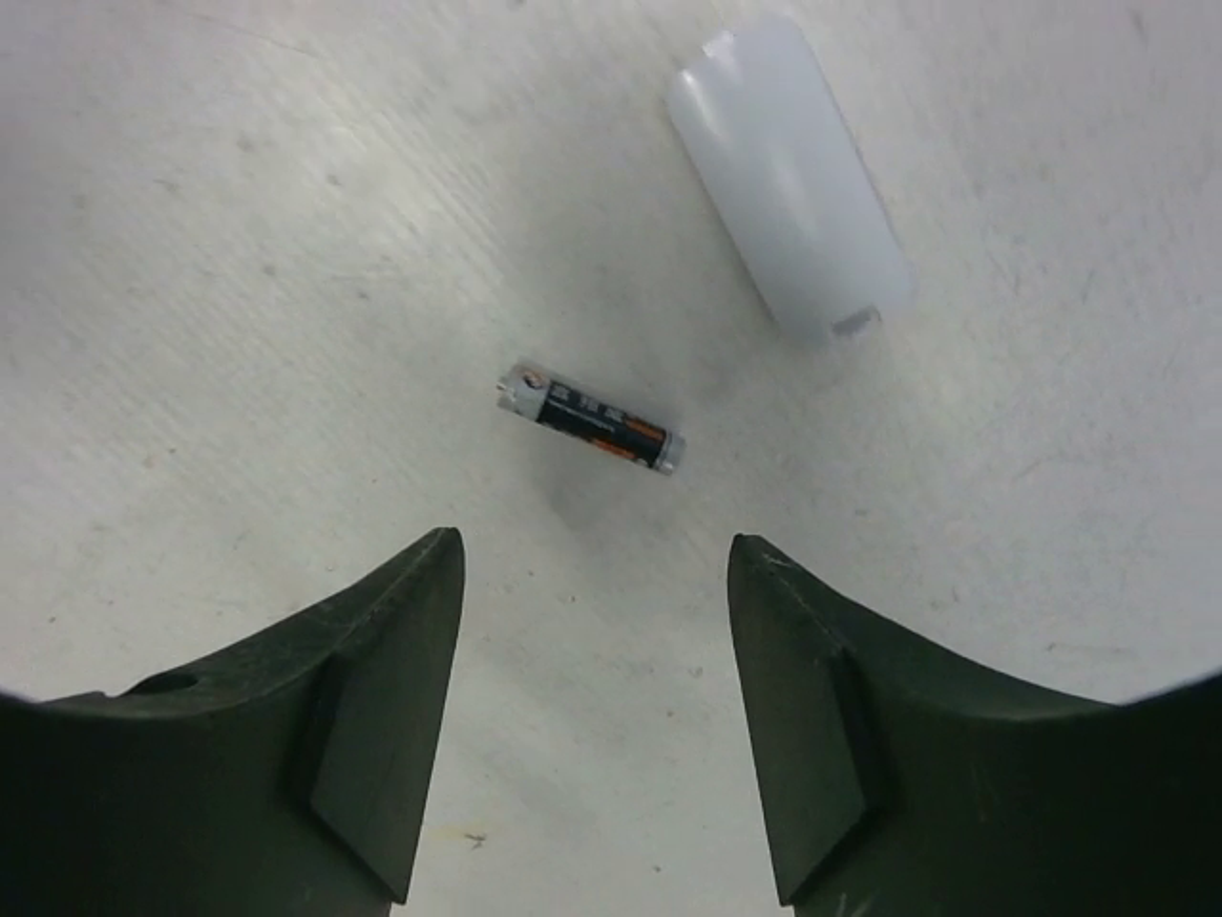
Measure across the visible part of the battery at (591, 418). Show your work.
Actual size ≈ 4.4 cm
Endpoints: (501, 378), (679, 458)
Apparent size = √((679 - 501)² + (458 - 378)²) = 195 px
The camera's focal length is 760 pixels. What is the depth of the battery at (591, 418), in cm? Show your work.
Depth = focal length · actual size / apparent size = 760 · 4.4 / 195 = 17.1 cm
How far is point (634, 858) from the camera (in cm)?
24.9
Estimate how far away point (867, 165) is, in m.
0.15
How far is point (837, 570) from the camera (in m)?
0.19
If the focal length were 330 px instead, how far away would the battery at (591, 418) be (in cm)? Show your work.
Depth = focal length · actual size / apparent size = 330 · 4.4 / 195 = 7.4 cm
